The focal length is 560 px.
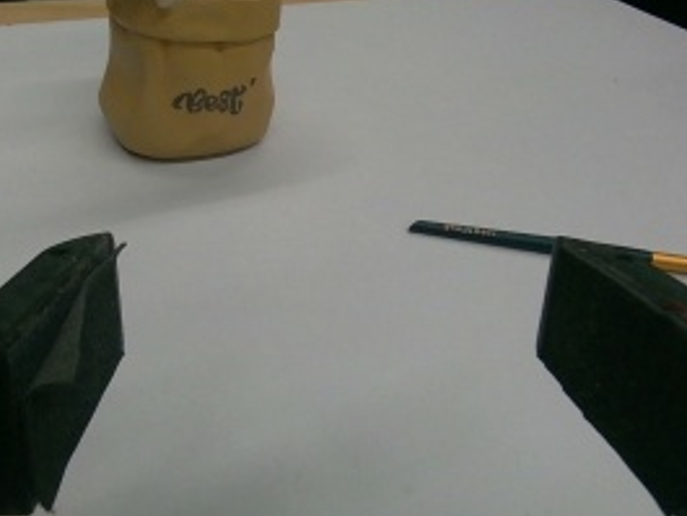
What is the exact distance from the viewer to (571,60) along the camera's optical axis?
1.521 feet

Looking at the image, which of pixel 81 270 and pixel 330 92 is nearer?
pixel 81 270

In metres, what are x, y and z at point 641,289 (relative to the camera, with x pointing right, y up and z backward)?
(0.043, -0.004, -0.087)

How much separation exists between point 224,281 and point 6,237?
0.283 feet

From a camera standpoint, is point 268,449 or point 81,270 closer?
point 81,270

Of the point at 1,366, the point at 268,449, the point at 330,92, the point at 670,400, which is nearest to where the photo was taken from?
the point at 1,366

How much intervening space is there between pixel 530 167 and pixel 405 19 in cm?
22.1

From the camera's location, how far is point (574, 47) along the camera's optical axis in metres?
0.49

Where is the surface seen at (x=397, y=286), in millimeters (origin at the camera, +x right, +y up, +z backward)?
(21, -11, -227)

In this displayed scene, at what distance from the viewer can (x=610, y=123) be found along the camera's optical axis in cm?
38.6

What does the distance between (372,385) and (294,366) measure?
26 millimetres

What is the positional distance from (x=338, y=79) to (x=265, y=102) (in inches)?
4.32

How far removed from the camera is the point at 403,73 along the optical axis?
1.277ft

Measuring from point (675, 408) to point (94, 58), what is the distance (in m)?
0.35

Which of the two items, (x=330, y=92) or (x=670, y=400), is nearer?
(x=670, y=400)

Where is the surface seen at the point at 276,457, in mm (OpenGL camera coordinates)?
(-20, -57, -162)

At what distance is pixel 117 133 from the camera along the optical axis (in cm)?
24.9

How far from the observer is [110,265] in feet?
0.28

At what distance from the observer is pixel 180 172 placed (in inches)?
10.03

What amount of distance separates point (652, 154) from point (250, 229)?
10.35 inches

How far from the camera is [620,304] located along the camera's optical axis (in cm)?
8.8

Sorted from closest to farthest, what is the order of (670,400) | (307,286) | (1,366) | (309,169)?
(1,366) → (670,400) → (307,286) → (309,169)

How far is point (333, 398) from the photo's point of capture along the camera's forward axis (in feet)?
0.59
